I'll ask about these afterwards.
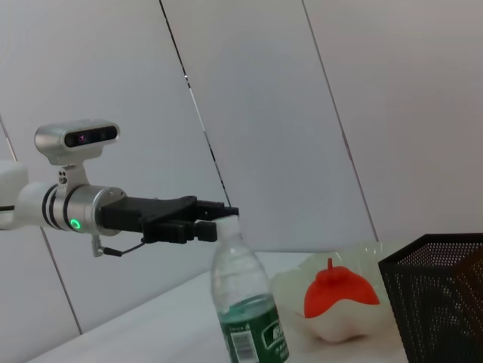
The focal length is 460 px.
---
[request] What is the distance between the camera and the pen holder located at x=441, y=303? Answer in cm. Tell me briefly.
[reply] 35cm, roughly.
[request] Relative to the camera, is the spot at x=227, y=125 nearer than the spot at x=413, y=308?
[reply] no
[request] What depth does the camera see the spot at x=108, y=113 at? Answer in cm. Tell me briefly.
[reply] Approximately 96cm.
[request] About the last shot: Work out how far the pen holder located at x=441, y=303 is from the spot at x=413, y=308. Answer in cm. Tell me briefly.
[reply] Just about 3cm.
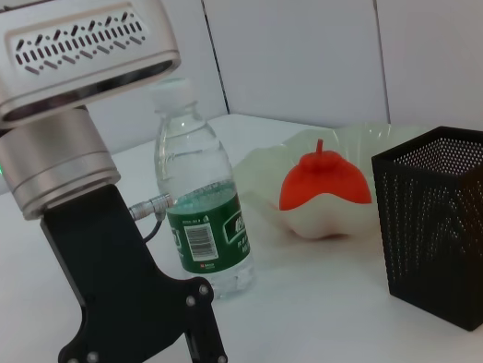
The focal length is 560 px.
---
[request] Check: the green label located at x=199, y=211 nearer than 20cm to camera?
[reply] no
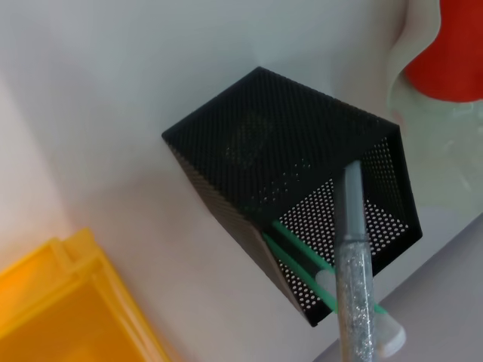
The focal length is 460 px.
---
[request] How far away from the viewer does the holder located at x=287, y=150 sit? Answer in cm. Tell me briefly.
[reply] The camera is 20cm from the holder located at x=287, y=150.
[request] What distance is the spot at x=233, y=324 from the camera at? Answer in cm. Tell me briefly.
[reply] Close to 35cm.
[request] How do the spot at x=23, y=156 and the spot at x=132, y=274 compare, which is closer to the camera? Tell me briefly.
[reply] Should be the spot at x=23, y=156.
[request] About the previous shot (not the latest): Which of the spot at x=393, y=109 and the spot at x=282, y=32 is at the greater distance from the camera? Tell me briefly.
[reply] It's the spot at x=282, y=32.
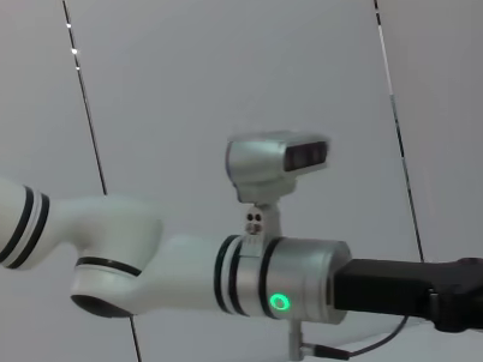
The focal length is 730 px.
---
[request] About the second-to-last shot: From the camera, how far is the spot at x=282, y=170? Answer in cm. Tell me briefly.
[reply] The spot at x=282, y=170 sits about 19cm away.
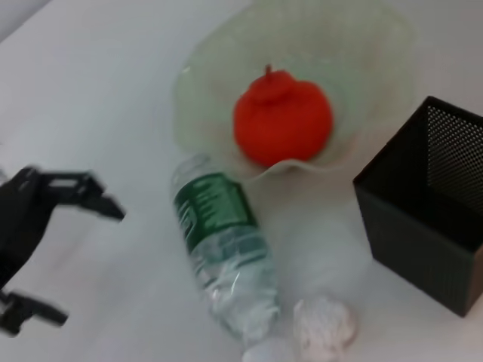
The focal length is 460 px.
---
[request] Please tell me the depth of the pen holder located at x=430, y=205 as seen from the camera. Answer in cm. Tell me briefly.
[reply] About 34cm from the camera.
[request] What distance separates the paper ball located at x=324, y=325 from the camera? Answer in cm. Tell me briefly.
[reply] Maybe 33cm.
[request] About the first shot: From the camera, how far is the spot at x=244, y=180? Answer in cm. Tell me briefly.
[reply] Its depth is about 102cm.
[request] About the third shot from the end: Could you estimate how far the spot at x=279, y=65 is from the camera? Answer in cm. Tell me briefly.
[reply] Around 27cm.
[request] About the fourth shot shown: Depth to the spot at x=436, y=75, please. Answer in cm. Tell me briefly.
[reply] Looks like 89cm.
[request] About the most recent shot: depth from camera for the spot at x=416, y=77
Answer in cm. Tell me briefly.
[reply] I'd estimate 41cm.
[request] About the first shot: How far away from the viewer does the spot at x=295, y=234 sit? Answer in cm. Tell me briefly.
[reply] I'd say 95cm.
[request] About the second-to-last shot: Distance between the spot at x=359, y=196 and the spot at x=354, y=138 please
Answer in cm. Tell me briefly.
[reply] That's roughly 8cm.
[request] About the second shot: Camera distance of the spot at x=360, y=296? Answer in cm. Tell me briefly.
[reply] That's 42cm.
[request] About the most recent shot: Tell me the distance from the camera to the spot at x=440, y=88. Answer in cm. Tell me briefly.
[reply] Somewhere near 40cm.
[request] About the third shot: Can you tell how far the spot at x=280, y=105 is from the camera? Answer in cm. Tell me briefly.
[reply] About 23cm.
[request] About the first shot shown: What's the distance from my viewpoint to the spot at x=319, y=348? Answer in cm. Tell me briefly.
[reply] The camera is 52cm from the spot at x=319, y=348.
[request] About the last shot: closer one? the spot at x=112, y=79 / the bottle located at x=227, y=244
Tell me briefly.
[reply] The bottle located at x=227, y=244 is closer to the camera.
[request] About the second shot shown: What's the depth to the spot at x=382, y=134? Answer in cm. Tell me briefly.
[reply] I'd estimate 61cm.
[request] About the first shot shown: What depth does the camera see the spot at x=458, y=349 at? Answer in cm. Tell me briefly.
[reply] Approximately 35cm.
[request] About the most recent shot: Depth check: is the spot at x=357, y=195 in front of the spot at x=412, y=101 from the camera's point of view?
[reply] yes
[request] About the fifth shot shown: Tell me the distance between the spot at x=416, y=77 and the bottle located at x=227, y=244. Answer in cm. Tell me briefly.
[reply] The distance is about 23cm.
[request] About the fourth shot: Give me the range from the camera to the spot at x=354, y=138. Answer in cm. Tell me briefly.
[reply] Somewhere near 97cm.
